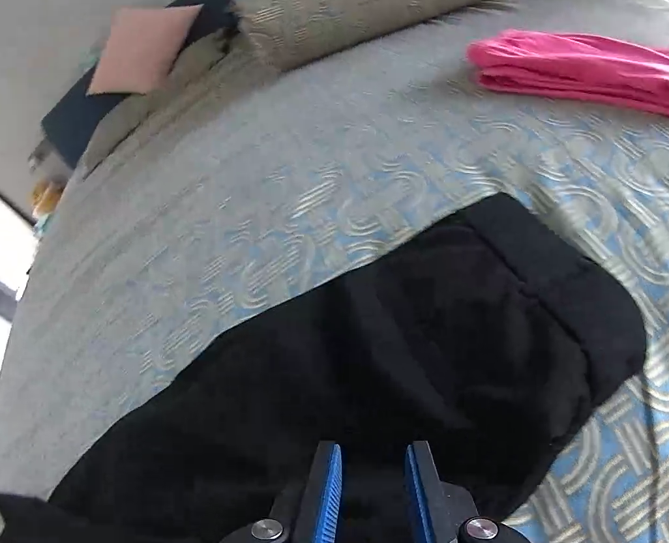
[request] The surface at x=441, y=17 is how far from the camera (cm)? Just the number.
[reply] 69.3
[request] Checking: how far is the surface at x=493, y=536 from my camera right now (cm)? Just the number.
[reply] 6.5
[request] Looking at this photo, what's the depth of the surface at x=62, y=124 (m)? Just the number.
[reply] 1.430
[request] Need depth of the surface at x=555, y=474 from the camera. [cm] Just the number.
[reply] 18.3
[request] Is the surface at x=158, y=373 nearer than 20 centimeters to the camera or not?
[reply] no
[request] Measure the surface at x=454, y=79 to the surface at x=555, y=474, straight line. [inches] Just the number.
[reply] 19.7
